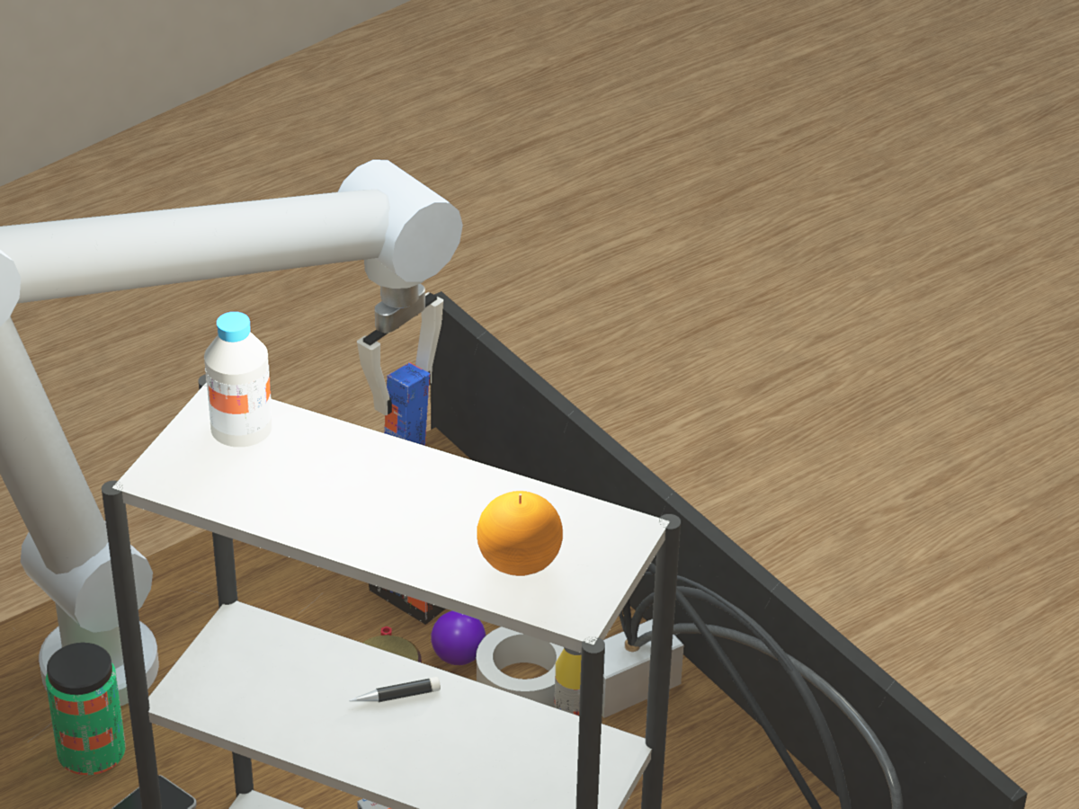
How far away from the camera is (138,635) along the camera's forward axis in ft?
8.017

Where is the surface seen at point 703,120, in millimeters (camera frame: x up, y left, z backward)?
(590, -341, -5180)

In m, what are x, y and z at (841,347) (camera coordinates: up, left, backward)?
(0.105, -0.556, -4.590)

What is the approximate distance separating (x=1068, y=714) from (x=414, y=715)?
5.473 ft

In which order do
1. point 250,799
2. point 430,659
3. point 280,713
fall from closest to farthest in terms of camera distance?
point 280,713, point 250,799, point 430,659

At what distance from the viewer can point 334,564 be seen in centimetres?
226.0

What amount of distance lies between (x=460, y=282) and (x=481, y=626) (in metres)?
1.814

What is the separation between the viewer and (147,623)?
305.3 centimetres

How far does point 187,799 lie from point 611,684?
1.660 ft

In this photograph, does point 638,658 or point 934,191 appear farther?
point 934,191

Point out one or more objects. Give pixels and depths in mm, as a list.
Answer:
- marker [400,690]: 2522 mm
- bottle [237,384]: 2328 mm

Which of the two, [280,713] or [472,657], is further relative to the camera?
[472,657]

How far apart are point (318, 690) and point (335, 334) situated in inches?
82.90

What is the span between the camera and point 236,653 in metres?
2.577

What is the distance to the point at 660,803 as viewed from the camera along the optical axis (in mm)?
2539

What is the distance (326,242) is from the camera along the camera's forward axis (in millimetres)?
2821

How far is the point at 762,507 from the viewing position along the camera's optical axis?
4241mm

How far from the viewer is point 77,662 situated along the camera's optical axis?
279.5 cm
